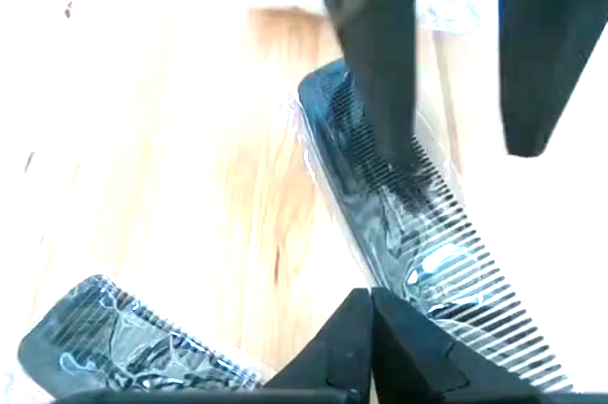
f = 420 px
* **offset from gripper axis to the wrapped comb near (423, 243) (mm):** 14 right / 13 up
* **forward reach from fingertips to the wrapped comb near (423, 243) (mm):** 14
